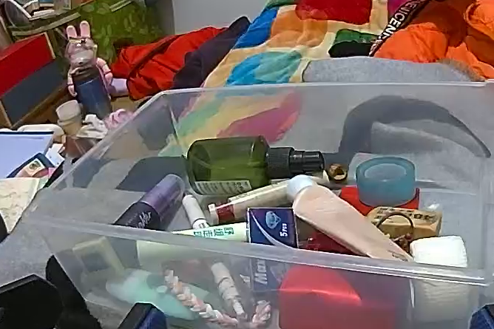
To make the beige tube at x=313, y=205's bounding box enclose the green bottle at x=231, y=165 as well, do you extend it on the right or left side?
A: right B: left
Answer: B
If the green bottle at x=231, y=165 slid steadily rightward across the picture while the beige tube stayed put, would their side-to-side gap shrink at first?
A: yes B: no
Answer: A
